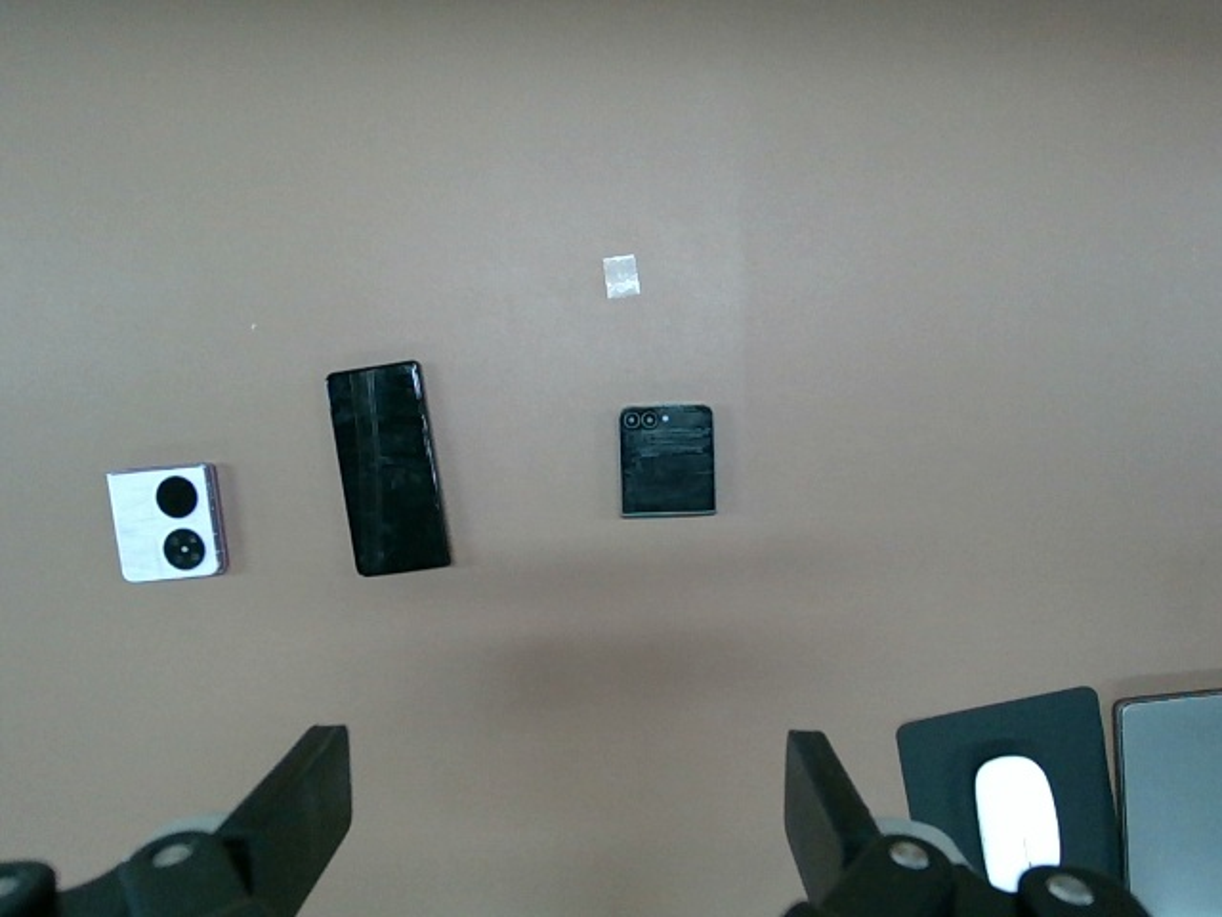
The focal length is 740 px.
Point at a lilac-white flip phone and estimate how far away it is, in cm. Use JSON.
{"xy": [170, 522], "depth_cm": 55.3}
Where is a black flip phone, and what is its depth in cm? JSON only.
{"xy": [667, 459], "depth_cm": 55.9}
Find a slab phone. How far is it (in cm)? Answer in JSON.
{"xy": [388, 469], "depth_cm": 55.8}
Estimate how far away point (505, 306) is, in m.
0.554
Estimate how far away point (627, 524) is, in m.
0.569
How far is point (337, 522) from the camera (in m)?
0.569
